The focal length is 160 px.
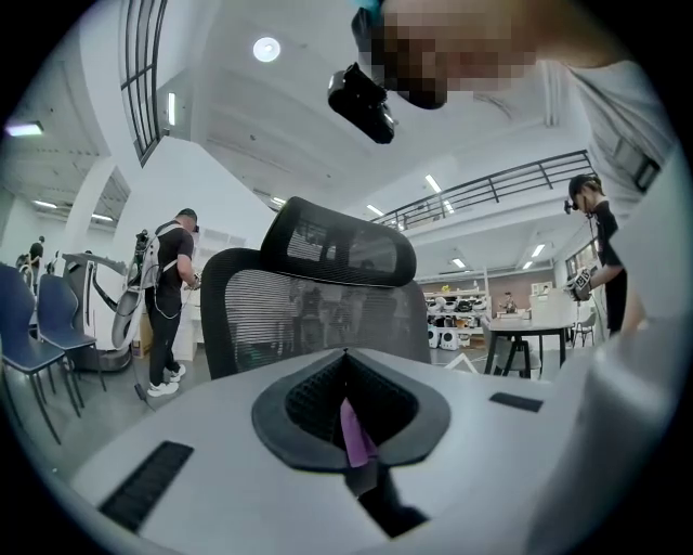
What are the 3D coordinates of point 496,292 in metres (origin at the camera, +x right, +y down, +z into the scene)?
(6.985, 0.920, 5.928)

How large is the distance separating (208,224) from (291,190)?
5233mm

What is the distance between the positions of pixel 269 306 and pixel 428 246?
4.124 meters

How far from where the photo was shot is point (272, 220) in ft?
9.466

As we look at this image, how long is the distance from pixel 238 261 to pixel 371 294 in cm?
27.5

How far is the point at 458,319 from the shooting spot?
3.176 m

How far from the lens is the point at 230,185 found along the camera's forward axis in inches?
92.73

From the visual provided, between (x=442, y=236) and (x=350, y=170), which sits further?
(x=350, y=170)

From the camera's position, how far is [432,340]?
293.7 cm

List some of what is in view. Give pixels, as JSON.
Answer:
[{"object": "dark padded hollow", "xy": [381, 403]}]

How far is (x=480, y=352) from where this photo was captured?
2258 mm

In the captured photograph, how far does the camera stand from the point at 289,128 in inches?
153.11

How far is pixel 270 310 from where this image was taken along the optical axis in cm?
24.8

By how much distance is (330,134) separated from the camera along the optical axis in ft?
13.736

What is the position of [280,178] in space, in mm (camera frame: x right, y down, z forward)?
(-2589, -3792, 5809)

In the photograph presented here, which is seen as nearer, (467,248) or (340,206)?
(467,248)

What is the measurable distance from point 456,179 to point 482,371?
5530 millimetres

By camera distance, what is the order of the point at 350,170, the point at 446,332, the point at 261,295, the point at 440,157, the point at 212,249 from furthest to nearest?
the point at 350,170 → the point at 440,157 → the point at 446,332 → the point at 212,249 → the point at 261,295
